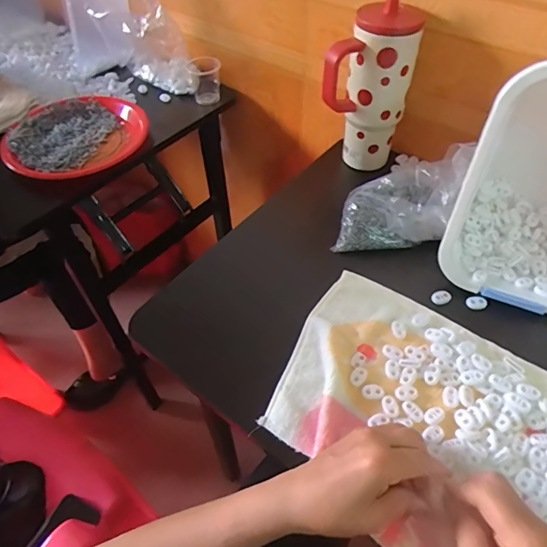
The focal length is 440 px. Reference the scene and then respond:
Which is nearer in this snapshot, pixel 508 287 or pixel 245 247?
pixel 508 287

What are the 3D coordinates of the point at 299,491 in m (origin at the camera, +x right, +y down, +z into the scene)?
(0.021, 0.177, 0.357)

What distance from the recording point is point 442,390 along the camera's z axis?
446mm

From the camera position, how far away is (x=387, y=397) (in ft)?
1.440

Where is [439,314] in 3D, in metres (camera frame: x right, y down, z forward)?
(0.193, 0.047, 0.506)

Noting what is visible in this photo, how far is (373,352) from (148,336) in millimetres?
394

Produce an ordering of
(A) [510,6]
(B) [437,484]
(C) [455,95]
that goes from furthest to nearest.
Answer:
(C) [455,95], (A) [510,6], (B) [437,484]

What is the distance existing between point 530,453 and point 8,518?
84.9cm

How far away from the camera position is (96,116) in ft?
2.708

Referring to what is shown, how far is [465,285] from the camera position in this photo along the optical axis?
1.701ft

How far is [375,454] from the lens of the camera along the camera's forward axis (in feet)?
1.112

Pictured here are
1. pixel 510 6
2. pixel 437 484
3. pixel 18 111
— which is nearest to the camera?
pixel 437 484

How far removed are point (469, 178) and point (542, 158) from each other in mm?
153

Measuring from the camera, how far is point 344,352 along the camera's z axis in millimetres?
467

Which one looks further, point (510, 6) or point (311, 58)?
point (311, 58)

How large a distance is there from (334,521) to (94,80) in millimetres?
958

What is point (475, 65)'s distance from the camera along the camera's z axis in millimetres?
636

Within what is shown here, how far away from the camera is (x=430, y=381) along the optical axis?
0.450 metres

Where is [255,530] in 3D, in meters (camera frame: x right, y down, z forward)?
(-0.015, 0.207, 0.356)

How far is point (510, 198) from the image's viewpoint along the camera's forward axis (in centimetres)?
56.0

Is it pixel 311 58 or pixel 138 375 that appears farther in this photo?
pixel 138 375

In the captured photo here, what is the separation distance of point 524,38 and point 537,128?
0.107 m

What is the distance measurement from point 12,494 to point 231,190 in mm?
739
